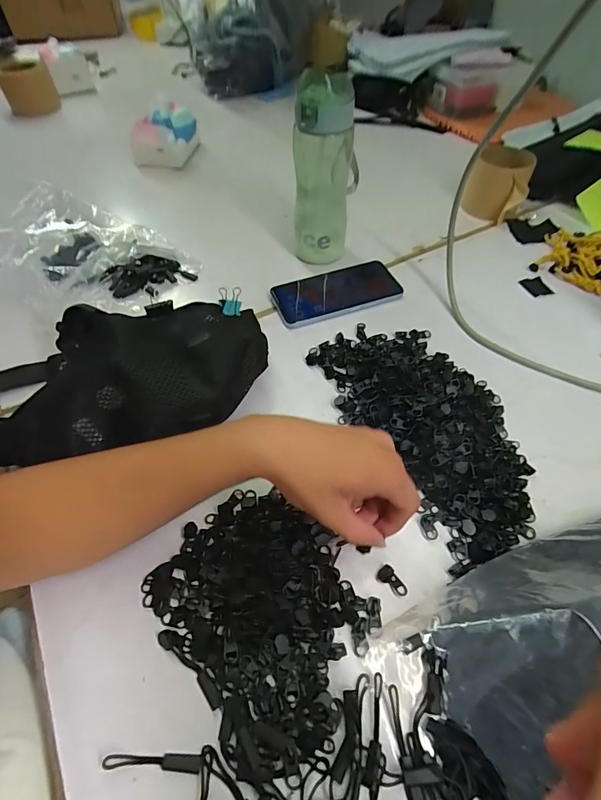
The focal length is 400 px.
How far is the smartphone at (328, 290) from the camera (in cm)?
51.6
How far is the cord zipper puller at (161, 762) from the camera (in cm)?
25.7
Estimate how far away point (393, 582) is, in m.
0.32
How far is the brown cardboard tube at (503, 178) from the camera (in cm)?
61.4
